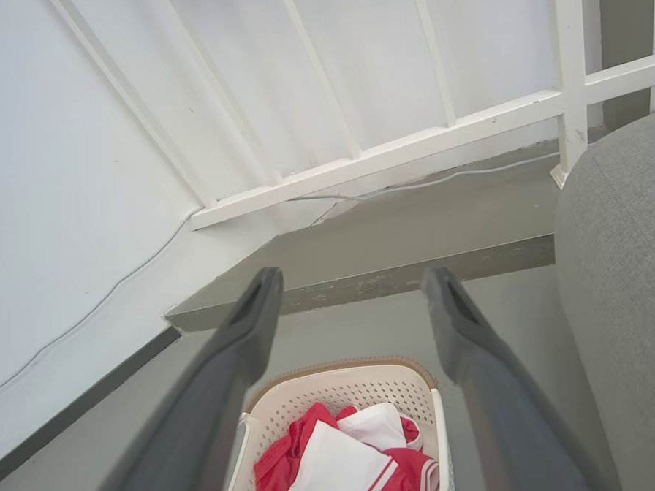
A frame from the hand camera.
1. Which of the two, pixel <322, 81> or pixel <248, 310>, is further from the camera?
Pixel <322, 81>
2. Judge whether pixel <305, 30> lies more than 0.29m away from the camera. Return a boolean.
True
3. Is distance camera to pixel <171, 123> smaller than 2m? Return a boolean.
True
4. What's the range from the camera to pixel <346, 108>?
Approximately 0.912m
